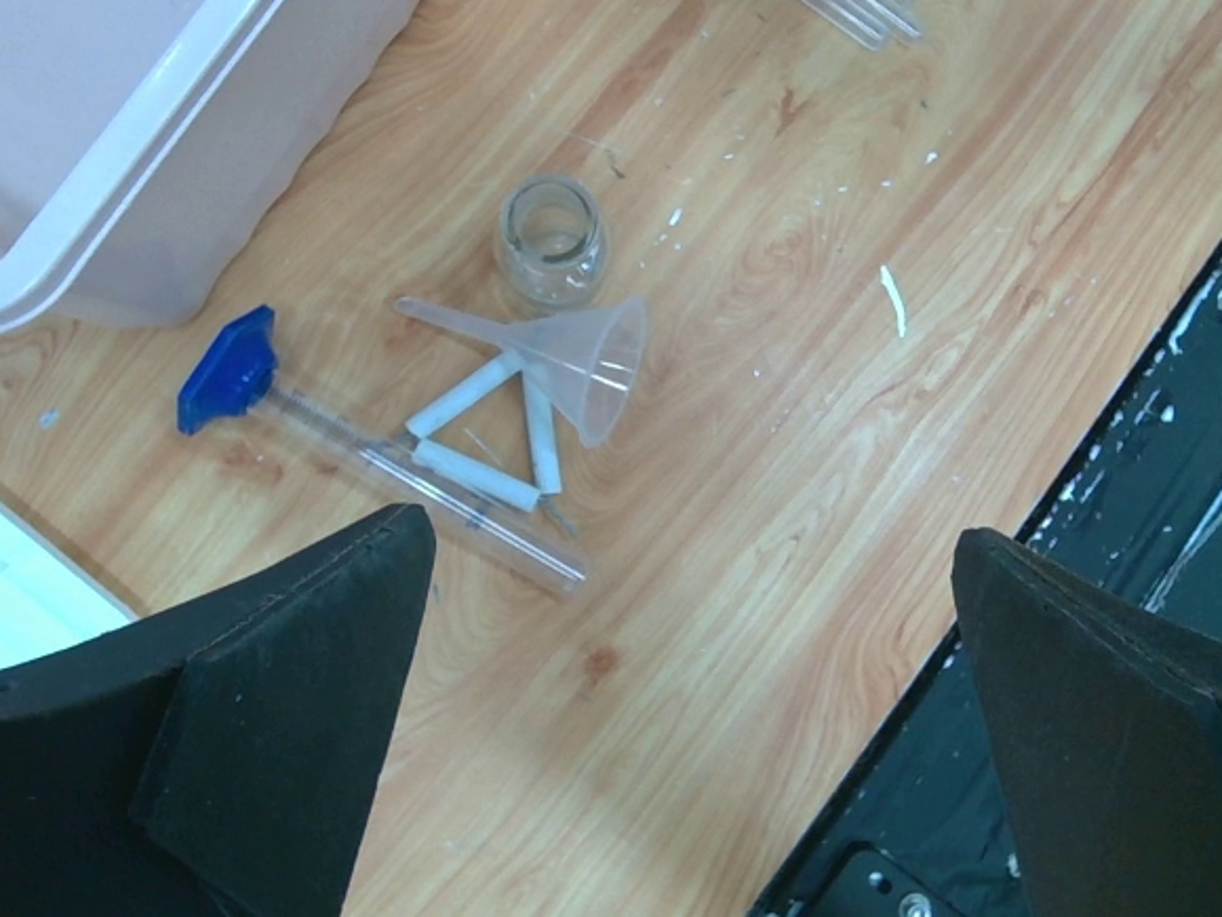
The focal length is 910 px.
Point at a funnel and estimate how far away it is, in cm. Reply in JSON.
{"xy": [580, 348], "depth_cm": 36.4}
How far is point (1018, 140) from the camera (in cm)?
43.3
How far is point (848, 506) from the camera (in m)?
0.406
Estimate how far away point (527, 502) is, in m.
0.374
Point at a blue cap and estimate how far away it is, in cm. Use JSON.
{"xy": [226, 384], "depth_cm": 34.1}
